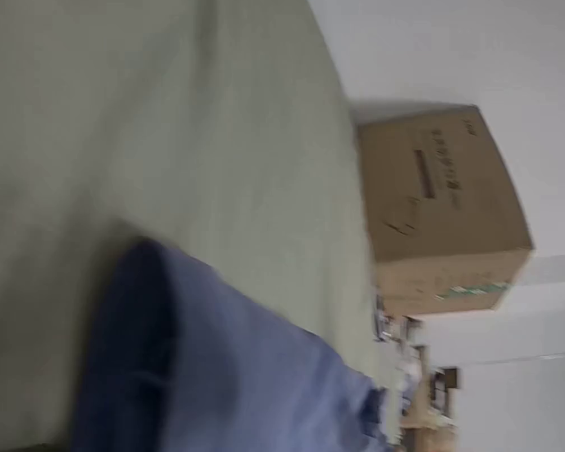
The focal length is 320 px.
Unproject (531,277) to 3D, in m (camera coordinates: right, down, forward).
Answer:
(2.059, 0.288, 2.124)

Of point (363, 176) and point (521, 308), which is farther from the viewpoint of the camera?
point (521, 308)

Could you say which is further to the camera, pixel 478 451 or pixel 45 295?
pixel 478 451

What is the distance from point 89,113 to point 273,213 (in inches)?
6.37

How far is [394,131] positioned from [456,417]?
2.974 metres

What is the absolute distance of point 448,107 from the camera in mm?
1088

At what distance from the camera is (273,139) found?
27.8 cm

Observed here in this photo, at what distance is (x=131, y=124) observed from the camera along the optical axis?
0.399 feet

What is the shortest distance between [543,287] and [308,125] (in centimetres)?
294.4

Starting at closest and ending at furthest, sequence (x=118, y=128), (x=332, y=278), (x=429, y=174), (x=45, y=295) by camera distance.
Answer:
(x=45, y=295)
(x=118, y=128)
(x=332, y=278)
(x=429, y=174)

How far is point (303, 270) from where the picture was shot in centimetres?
29.2

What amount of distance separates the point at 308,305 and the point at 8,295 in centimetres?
25.6

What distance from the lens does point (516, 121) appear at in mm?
1067

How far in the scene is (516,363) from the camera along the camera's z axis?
2.586m

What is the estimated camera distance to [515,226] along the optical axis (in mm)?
768

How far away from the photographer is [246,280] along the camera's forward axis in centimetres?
18.7

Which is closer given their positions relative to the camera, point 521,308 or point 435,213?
point 435,213

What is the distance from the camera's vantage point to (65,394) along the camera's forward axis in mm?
69

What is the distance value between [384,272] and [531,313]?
3142mm

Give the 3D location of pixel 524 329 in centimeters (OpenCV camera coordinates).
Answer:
(264.1, 94.7, 270.6)

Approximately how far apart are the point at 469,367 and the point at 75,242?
11.961ft

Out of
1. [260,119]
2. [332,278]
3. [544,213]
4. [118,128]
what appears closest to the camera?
[118,128]

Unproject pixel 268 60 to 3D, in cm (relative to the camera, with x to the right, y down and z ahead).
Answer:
(-1.3, -17.8, 31.7)
